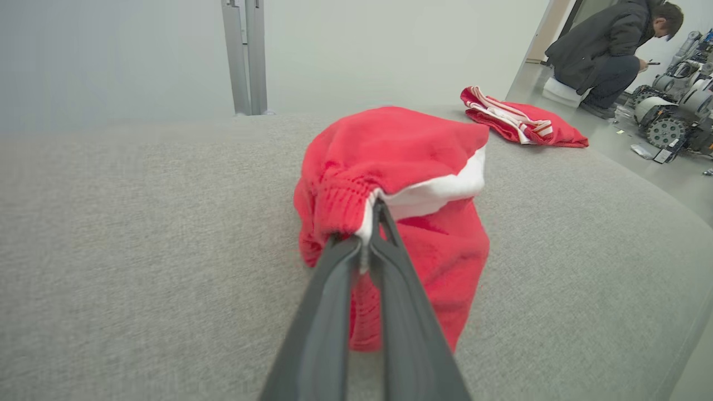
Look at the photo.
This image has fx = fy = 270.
Question: What distance is the surface at (485, 99) from the camera at? A rough figure will do.
Answer: 48 centimetres

Question: Which is closer to where the photo was taken from, the surface at (496, 212) or the surface at (275, 333)?
Answer: The surface at (275, 333)

Question: Which one is deeper in the image, the surface at (626, 52) or the surface at (616, 113)?
Answer: The surface at (616, 113)

Question: How far off is the surface at (106, 109) from whoever took this picture? A rough figure will do.
Answer: 52 centimetres

Question: What's the distance to the surface at (89, 228) from the camera position? A rough figure will do.
Answer: 19 centimetres

Question: Q: distance between the surface at (106, 109) and the surface at (89, 228)? A rough figure will do.
Answer: 49 centimetres

